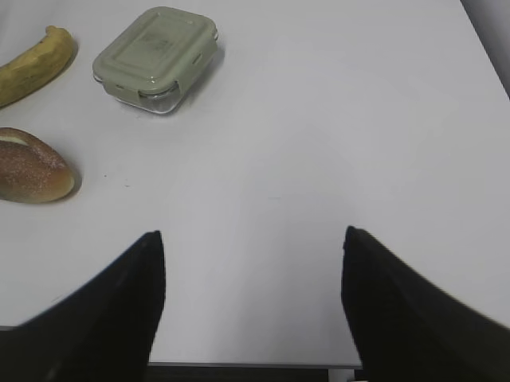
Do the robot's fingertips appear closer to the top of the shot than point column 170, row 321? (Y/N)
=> Y.
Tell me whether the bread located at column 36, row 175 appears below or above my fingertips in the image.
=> Above.
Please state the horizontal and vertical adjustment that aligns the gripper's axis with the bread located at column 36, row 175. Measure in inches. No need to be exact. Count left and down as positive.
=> 8, 3
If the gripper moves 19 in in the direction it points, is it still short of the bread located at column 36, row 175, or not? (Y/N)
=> N.
